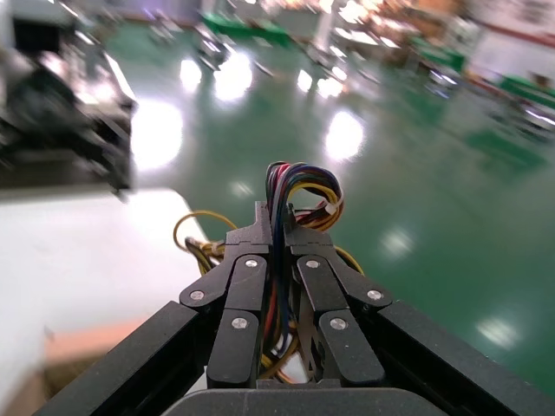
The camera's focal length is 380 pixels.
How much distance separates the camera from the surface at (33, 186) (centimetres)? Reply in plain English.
The surface at (33, 186) appears at a camera distance of 165.1 cm.

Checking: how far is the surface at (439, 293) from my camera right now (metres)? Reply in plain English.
Measured from the camera, the surface at (439, 293) is 2.250 m away.

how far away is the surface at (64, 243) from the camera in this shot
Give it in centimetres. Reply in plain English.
From the viewpoint of this photo, the surface at (64, 243) is 95.2 cm away.

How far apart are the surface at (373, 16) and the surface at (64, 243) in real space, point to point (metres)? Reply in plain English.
Going straight from the surface at (373, 16) to the surface at (64, 243) covers 5.715 m.

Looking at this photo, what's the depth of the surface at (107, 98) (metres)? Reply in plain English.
The range from the camera to the surface at (107, 98) is 1.454 m.

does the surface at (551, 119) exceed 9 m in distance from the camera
no

